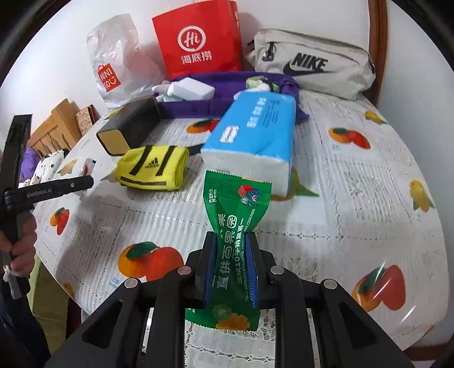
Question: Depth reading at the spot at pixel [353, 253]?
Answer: 13.3 cm.

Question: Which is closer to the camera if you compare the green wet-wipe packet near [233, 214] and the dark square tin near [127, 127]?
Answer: The green wet-wipe packet.

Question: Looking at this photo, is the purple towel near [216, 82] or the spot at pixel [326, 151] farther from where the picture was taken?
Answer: The purple towel near [216, 82].

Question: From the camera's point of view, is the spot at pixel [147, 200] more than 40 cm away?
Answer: Nope.

